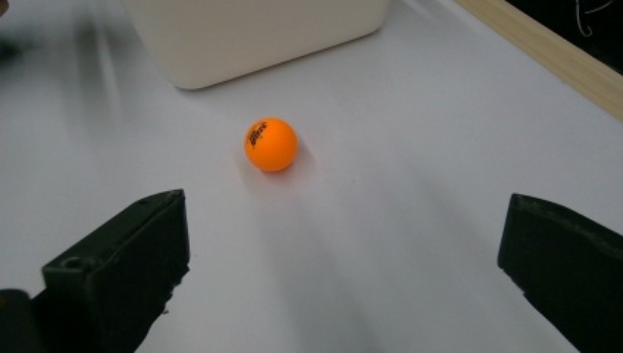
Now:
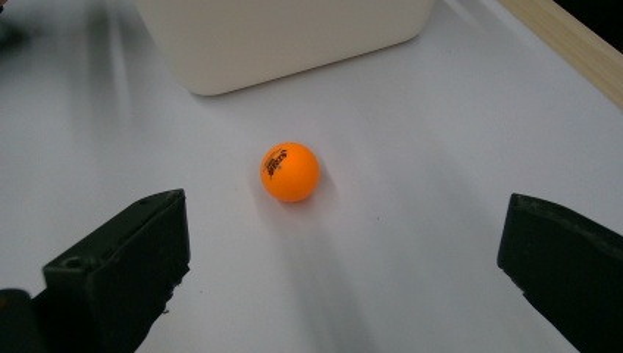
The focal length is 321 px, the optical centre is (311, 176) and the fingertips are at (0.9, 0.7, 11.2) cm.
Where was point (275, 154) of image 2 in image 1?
[256, 126]
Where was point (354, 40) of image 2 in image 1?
[323, 33]
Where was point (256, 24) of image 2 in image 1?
[233, 18]
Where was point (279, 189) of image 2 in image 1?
[261, 157]
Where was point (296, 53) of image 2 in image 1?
[271, 46]
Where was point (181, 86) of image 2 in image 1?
[167, 81]
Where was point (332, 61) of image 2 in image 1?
[305, 53]
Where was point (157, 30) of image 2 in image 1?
[145, 28]
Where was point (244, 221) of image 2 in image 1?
[231, 192]
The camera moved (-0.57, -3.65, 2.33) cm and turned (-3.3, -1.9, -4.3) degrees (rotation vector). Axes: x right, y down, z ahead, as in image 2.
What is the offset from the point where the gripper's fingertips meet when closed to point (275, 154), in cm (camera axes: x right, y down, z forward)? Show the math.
In image 1: (256, 126)
Lens distortion: small
Corrected for the turn = (256, 126) rotated by (3.3, 1.9, 4.3) degrees = (271, 104)
Disparity in y = 104 - 154 = -50 px
Pixels from centre = 104 - 176 = -72 px
Depth = (focal length × move down - pixels from centre × move ahead) / disparity = (321 × (-3.65) - (-72) × 2.33) / (-50) = (-1171.65 - (-167.76)) / (-50) = -1003.89 / (-50) = 20.1 cm
Right of the camera = (x - centre x) × depth / focal length = (275 - 311) × 20.1 / 321 = -2.3 cm
Down from the camera = (y - centre y) × depth / focal length = (154 - 176) × 20.1 / 321 = -1.4 cm
From the fingertips = (right, down, depth) - fingertips = (-2.3, -1.4, 20.1) - (0.9, 0.7, 11.2) = (-3.2, -2.1, 8.9) cm
Would the fingertips close on that exact spot? no
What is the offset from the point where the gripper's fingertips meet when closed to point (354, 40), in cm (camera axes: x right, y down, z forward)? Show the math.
In image 1: (323, 33)
Lens distortion: small
Corrected for the turn = (323, 33) rotated by (3.3, 1.9, 4.3) degrees = (346, 12)
Disparity in y = 12 - 40 = -28 px
Pixels from centre = 12 - 176 = -164 px
Depth = (focal length × move down - pixels from centre × move ahead) / disparity = (321 × (-3.65) - (-164) × 2.33) / (-28) = (-1171.65 - (-382.12)) / (-28) = -789.53 / (-28) = 28.2 cm
Right of the camera ≈ 3.9 cm
Down from the camera ≈ -12.0 cm
From the fingertips = (right, down, depth) - fingertips = (3.9, -12.0, 28.2) - (0.9, 0.7, 11.2) = (3.0, -12.7, 17.0) cm
Would the fingertips close on that exact spot? no
